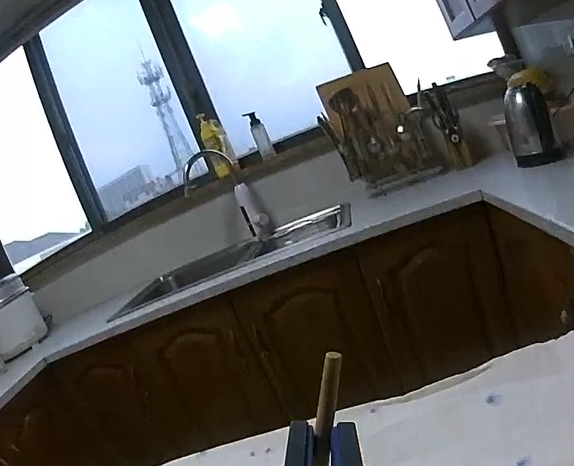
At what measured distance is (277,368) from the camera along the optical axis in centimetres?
128.6

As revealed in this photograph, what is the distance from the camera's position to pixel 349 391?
4.187 feet

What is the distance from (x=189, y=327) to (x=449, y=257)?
0.772 meters

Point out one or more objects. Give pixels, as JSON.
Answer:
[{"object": "paler chopstick", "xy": [329, 387]}]

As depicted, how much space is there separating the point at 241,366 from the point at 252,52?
55.15 inches

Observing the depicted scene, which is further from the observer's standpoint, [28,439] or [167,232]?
[167,232]

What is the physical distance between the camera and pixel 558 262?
70.5 cm

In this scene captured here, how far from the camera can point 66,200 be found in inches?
82.43

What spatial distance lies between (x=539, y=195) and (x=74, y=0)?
2.146m

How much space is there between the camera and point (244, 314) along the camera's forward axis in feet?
4.149

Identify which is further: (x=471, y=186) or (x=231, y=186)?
(x=231, y=186)

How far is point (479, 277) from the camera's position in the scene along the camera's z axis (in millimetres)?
1180

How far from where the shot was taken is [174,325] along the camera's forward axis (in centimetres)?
129.0

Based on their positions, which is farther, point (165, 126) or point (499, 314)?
point (165, 126)

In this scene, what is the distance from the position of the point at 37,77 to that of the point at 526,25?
2.244 m

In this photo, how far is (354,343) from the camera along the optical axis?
125.3 centimetres

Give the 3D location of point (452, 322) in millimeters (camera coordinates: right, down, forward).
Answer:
(474, 249, 1213)

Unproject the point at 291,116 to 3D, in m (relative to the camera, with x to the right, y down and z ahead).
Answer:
(0.014, -0.529, 1.993)
